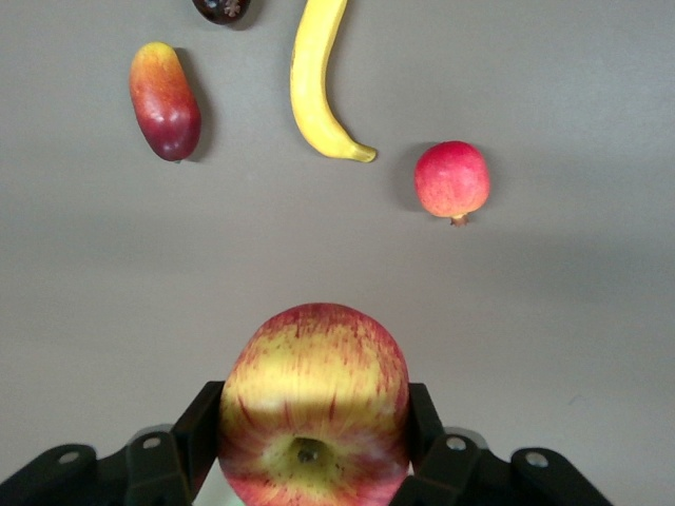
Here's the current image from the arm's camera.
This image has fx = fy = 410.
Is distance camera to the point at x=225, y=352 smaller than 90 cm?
yes
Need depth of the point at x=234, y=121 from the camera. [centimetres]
The distance between the lens and the point at x=234, y=121 is 47.2 cm.
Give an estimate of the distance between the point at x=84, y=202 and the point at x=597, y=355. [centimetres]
In the real scene, the point at x=84, y=202 and the point at x=597, y=355 are separated by 68.1 cm, point to point.
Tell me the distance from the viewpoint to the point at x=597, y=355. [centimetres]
Relative to the camera, the point at x=597, y=355 sits at a depth of 50.1 cm.
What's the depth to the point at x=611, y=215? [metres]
In camera coordinates, the point at x=611, y=215 has a depth of 0.448 m.
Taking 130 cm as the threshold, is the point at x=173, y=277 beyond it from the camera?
no
